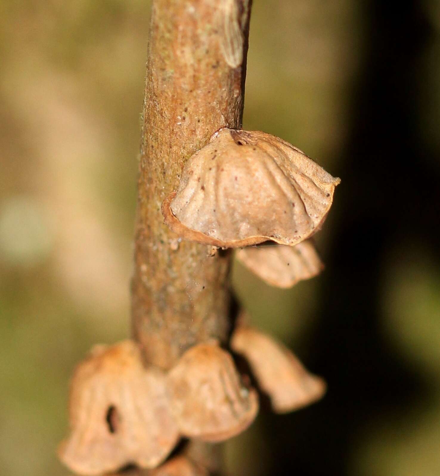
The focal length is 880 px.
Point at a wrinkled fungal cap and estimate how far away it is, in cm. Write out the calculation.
Location: (249, 192)
Endpoints: (163, 201), (339, 181)
Size in the image = √((339 − 163)² + (201 − 181)²) = 177 px
True size ≈ 1.2 cm
Depth = focal length × true size ÷ size in the image = 880 × 1.2 ÷ 177 = 6.0 cm
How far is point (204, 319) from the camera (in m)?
0.076
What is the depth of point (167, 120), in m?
0.064
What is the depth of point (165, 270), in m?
0.072
